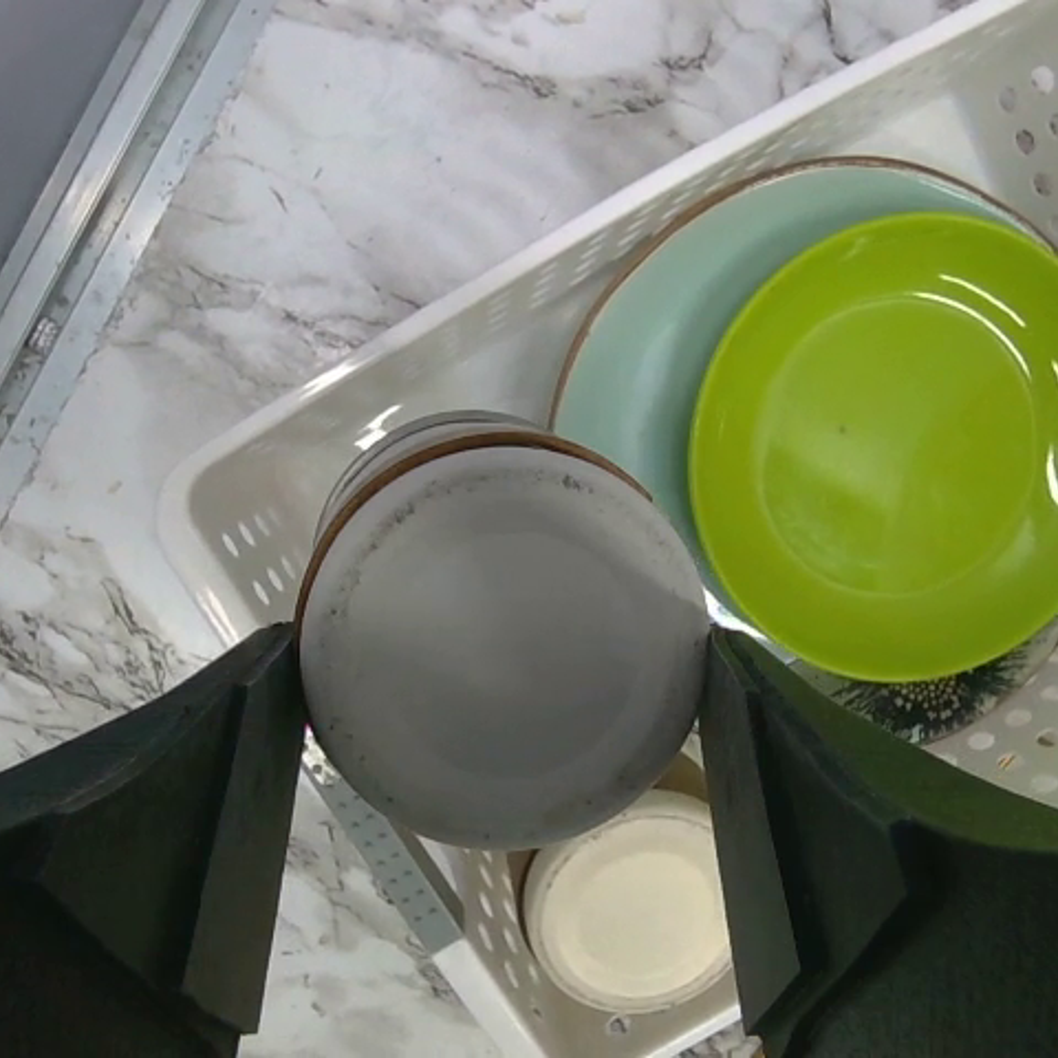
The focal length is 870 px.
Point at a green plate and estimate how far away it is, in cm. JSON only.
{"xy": [913, 439], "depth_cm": 28.7}
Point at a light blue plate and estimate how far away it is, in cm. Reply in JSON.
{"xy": [649, 340], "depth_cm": 27.1}
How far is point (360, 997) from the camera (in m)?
0.322
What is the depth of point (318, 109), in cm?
27.3
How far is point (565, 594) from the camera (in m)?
0.129
